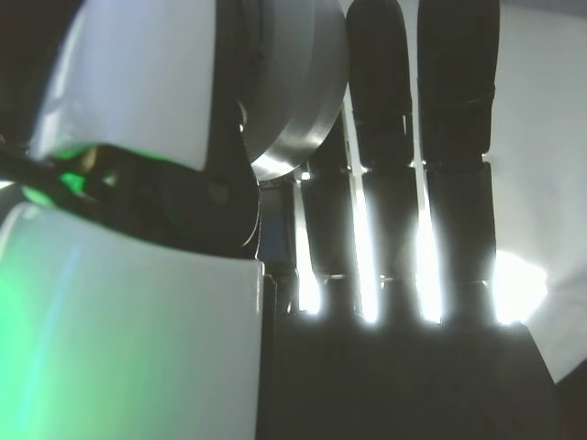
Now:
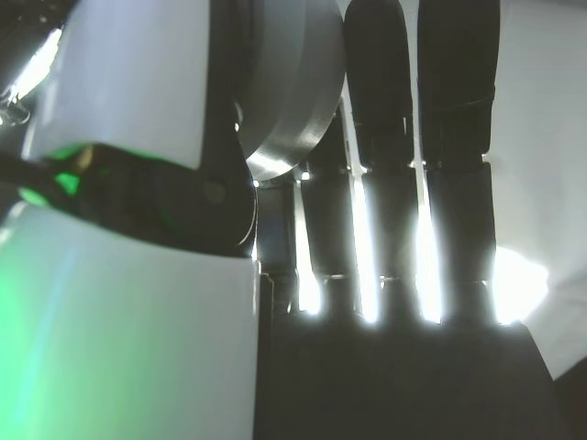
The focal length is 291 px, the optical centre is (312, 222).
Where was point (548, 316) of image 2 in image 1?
[548, 317]
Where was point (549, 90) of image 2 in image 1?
[544, 95]
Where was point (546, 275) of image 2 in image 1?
[544, 276]
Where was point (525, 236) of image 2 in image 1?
[523, 237]
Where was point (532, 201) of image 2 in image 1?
[529, 203]
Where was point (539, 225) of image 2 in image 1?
[537, 227]
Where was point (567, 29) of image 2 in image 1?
[559, 36]
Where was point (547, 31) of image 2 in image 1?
[539, 38]
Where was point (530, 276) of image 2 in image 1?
[529, 277]
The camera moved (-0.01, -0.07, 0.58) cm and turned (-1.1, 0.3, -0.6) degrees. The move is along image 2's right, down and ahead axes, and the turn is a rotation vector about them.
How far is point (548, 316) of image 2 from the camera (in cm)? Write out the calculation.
Match in image 1: (548, 317)
Lens distortion: too large to triangulate
Estimated depth ≈ 27.2 cm
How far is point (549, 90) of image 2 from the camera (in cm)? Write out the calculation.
Match in image 1: (544, 95)
Lens distortion: too large to triangulate
Estimated depth ≈ 24.2 cm
